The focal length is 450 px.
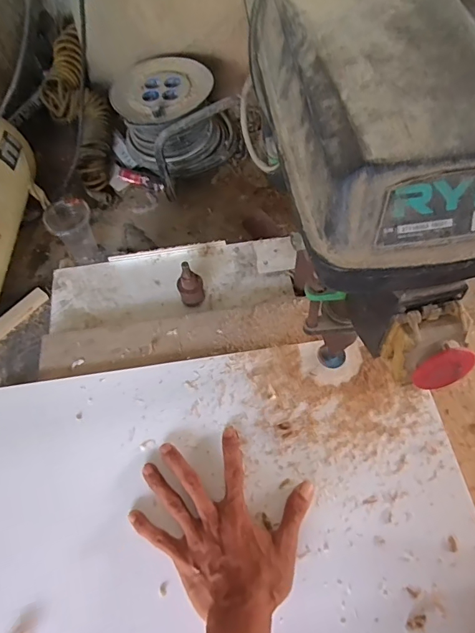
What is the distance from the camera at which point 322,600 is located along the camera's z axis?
1.407 feet

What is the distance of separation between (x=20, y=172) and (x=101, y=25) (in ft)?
1.288

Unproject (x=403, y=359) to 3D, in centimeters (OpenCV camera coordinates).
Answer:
(11.2, 2.9, 30.2)

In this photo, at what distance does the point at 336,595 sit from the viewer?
1.413 feet

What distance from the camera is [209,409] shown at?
53.0 cm

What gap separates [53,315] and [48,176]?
0.604 metres

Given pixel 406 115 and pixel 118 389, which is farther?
pixel 118 389

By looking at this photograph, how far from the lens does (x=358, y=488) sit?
47.8cm

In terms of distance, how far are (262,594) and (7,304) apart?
0.754 metres

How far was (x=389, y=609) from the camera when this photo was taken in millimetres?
422

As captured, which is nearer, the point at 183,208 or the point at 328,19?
the point at 328,19

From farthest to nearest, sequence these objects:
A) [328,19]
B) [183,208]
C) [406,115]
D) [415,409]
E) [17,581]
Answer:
[183,208]
[415,409]
[17,581]
[328,19]
[406,115]

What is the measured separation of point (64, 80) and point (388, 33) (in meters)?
0.936

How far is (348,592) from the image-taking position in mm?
432

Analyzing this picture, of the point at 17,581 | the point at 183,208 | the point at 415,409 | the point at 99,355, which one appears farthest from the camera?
the point at 183,208

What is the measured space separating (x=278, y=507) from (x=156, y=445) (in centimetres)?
15.2

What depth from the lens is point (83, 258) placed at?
3.160 feet

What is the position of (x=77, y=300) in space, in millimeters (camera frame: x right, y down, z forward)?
(-231, -23, 646)

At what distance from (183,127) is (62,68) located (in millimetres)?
385

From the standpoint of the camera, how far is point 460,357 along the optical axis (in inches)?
11.15

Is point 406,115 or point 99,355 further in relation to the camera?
point 99,355

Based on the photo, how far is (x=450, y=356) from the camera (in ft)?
0.930

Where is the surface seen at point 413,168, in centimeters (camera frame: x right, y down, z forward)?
(8.9, -7.5, 22.7)
